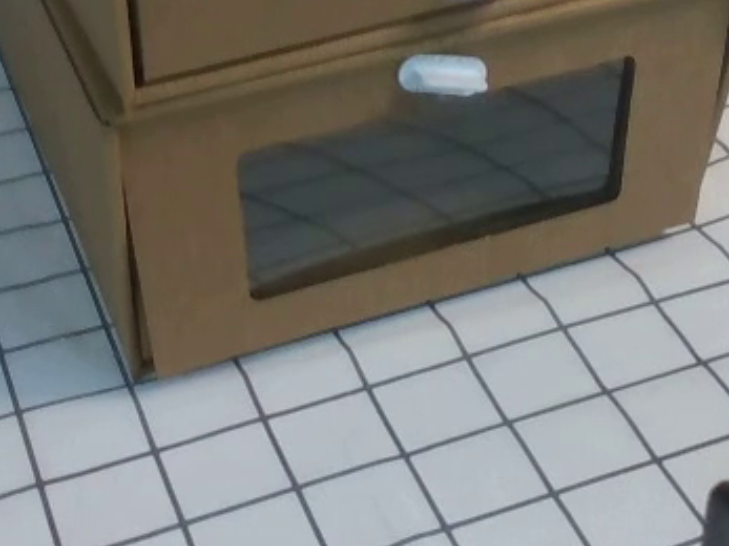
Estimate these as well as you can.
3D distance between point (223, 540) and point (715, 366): 9 in
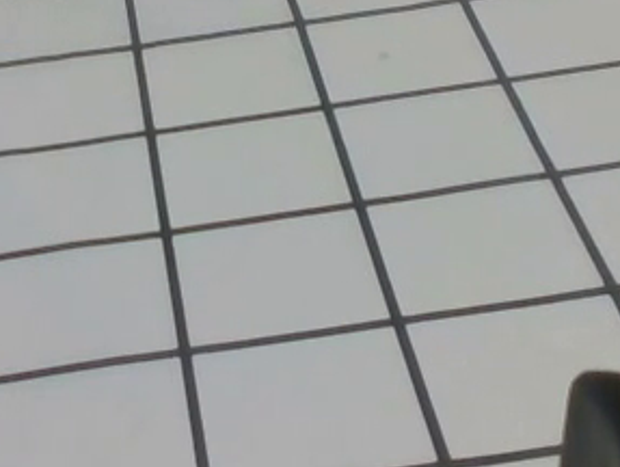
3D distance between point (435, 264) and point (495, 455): 2 in
